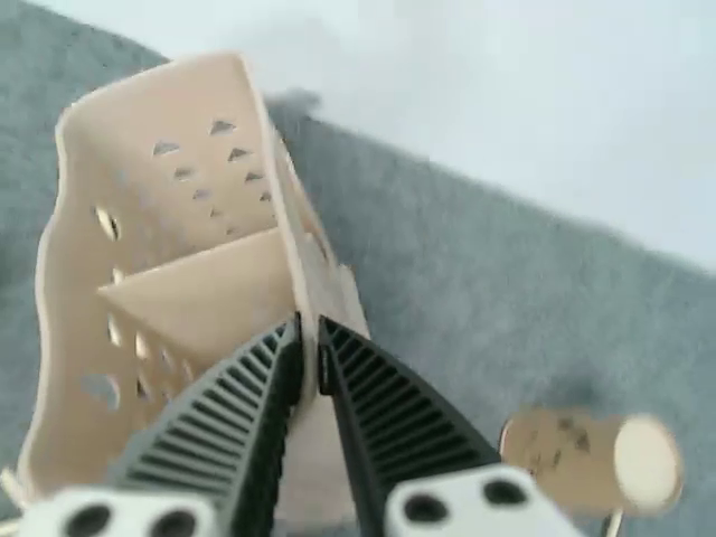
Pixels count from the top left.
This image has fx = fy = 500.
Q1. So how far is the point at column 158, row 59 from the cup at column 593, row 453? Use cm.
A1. 36.9 cm.

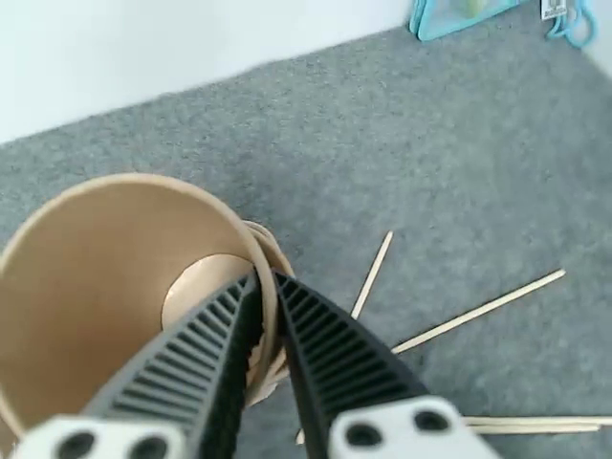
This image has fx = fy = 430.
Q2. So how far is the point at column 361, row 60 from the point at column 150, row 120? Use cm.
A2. 24.2 cm.

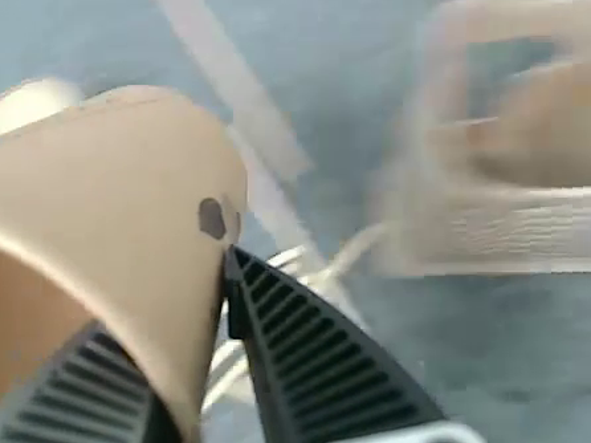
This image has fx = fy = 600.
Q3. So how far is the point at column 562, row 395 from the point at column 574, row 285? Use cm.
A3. 6.1 cm.

